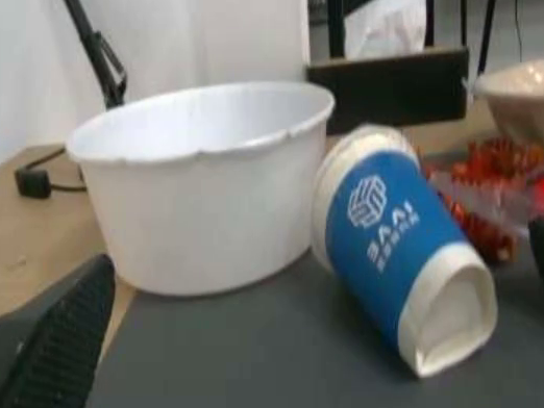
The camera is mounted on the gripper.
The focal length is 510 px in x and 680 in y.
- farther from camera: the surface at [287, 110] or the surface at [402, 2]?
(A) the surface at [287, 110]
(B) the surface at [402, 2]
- (B)
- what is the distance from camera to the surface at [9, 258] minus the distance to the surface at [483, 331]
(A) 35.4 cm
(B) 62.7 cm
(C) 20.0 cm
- (C)
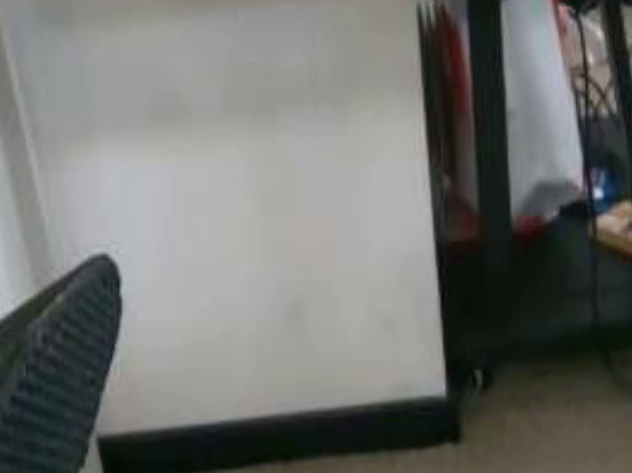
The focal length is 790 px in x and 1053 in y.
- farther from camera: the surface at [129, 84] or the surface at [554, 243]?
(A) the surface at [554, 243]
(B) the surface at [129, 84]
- (A)
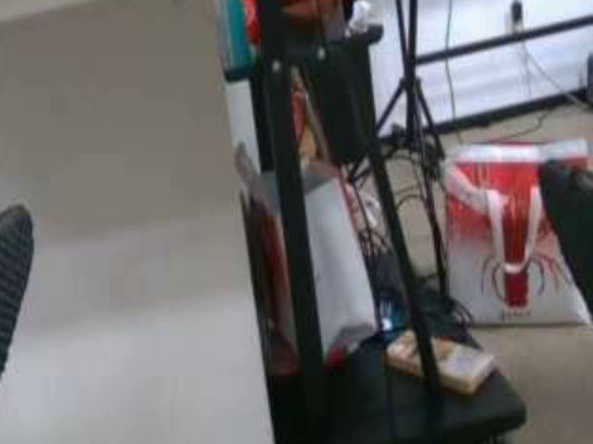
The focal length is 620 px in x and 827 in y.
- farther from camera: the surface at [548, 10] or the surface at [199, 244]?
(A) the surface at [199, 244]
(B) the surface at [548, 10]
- (B)
